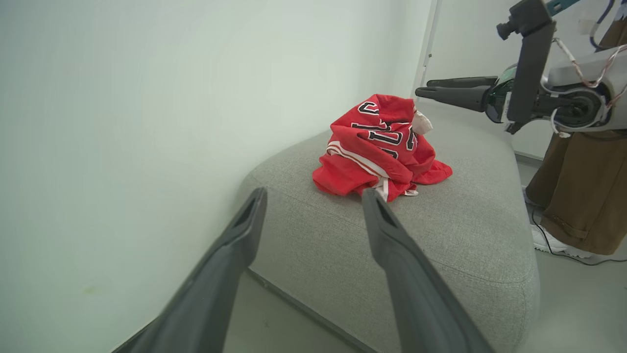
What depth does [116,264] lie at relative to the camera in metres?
0.369

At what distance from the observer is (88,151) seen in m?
0.293

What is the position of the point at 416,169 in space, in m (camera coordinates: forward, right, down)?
(0.392, 0.170, -0.004)

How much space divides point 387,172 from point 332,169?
8.7cm

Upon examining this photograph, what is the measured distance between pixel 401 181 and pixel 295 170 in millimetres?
203

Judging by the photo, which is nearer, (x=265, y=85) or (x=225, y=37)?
(x=225, y=37)

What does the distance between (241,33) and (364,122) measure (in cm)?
28.3

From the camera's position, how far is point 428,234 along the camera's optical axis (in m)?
0.348

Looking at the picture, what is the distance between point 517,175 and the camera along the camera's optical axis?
1.735 ft

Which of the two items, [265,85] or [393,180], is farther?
[265,85]

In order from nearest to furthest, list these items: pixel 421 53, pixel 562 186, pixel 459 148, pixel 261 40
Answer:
pixel 261 40
pixel 459 148
pixel 562 186
pixel 421 53

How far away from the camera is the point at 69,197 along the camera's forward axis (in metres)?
0.290

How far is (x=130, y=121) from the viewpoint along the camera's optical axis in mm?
324

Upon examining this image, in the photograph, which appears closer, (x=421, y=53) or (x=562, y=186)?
(x=562, y=186)

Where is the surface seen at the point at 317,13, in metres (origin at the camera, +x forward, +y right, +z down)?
(0.569, 0.011, -0.386)

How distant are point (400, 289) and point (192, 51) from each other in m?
0.424

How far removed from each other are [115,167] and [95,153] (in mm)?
32

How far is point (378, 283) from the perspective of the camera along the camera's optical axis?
0.356 meters

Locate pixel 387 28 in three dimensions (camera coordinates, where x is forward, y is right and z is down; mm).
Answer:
(964, 307, -594)

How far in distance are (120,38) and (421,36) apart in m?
1.511

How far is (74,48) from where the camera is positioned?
0.248 metres

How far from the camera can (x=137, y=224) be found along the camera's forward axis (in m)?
0.380

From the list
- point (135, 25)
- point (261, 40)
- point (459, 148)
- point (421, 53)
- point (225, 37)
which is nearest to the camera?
point (135, 25)
